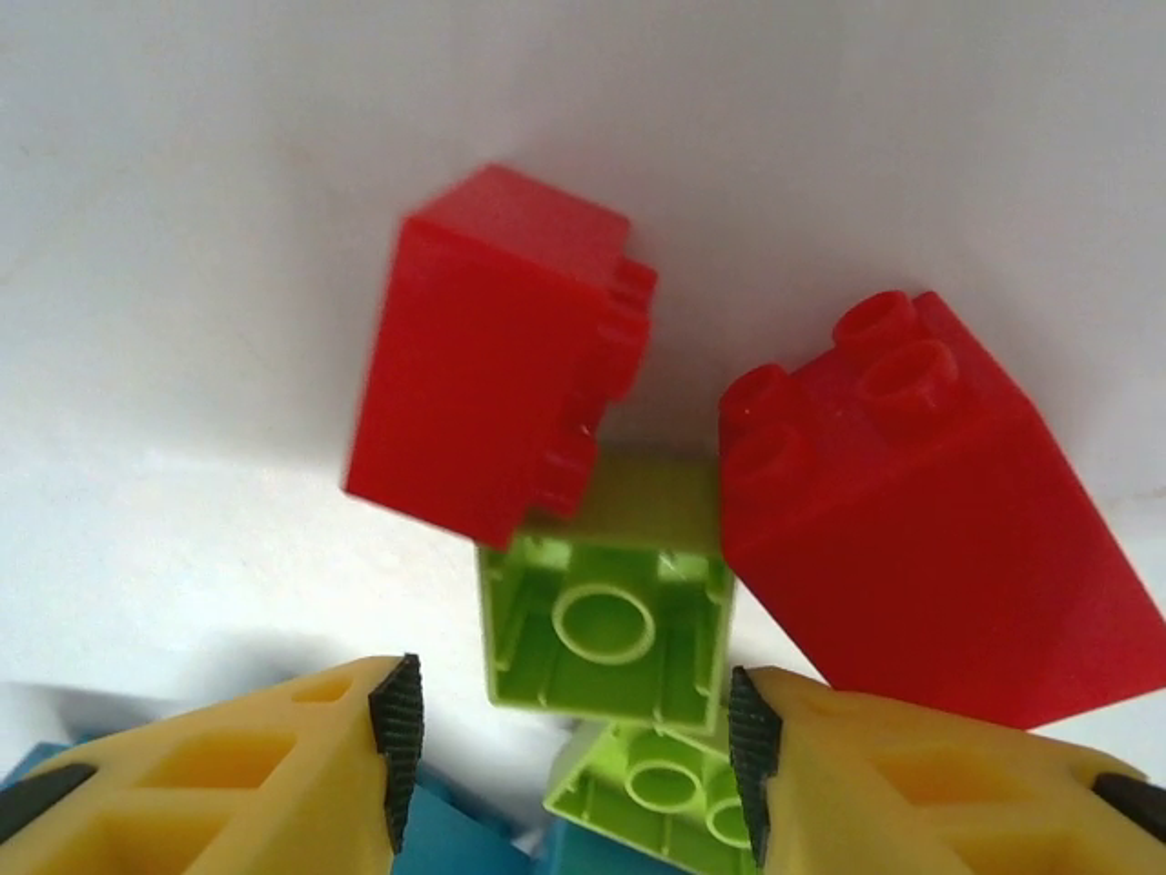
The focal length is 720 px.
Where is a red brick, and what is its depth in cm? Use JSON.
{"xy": [501, 356], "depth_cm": 6.6}
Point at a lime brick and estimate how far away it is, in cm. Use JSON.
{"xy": [607, 629], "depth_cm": 9.5}
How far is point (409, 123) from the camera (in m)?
0.087
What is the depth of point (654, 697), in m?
0.098
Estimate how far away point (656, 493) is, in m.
0.094
